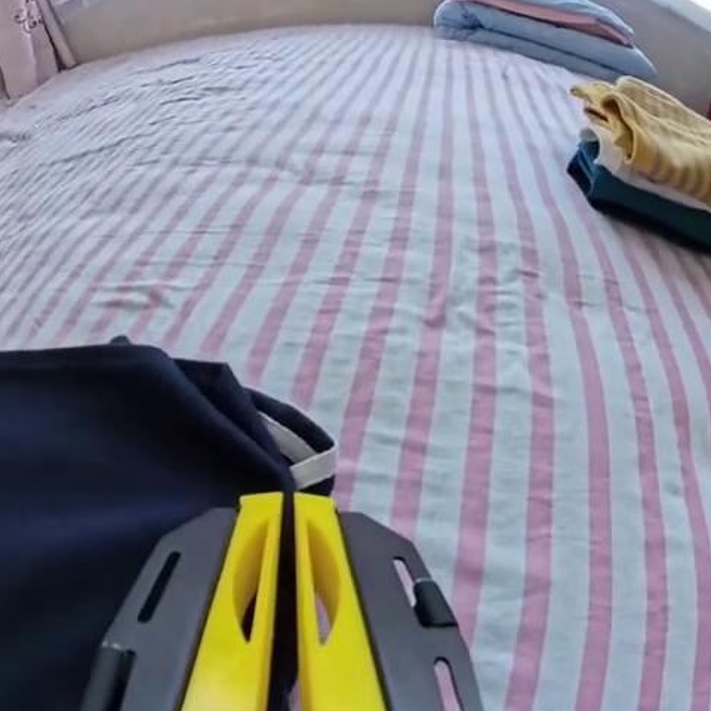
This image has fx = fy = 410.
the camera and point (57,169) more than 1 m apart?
nope
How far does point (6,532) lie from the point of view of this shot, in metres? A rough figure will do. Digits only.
0.19
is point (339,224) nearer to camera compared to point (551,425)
nope
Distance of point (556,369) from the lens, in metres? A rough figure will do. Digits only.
0.30
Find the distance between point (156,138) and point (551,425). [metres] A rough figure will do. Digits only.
0.74
